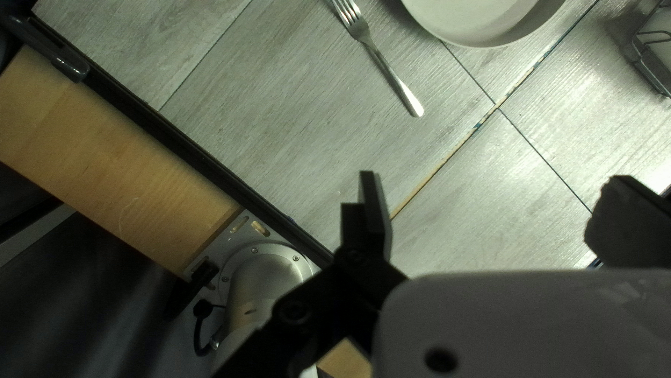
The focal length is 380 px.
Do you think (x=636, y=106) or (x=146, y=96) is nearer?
(x=146, y=96)

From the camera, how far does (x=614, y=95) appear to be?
1.697 feet

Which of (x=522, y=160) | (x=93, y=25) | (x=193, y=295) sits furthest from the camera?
(x=522, y=160)

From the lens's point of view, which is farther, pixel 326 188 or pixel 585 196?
pixel 585 196

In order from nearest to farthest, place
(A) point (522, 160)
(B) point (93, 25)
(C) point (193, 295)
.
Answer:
(B) point (93, 25)
(C) point (193, 295)
(A) point (522, 160)

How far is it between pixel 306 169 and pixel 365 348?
38.6 centimetres

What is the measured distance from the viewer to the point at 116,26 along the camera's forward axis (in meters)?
0.408

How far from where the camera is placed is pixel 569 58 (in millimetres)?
493

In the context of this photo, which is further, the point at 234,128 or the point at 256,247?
the point at 256,247

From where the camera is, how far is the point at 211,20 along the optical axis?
0.420 meters

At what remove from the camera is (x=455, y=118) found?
0.494 meters

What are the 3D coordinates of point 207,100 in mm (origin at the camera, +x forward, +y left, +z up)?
(443, 148, 104)

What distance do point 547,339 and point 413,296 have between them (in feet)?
0.080

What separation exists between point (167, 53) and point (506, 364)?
1.495ft

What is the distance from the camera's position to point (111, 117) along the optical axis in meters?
0.435

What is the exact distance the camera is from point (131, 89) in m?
0.427

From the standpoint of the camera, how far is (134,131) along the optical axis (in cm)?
44.2

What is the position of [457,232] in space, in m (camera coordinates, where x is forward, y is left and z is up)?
(0.542, -0.178, -0.062)

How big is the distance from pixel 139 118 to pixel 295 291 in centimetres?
39.7

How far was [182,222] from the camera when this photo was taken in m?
0.481

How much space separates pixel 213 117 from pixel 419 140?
0.262m

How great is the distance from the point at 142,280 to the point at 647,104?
0.940 m

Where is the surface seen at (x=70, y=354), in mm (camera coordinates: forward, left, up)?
(562, 393, -247)
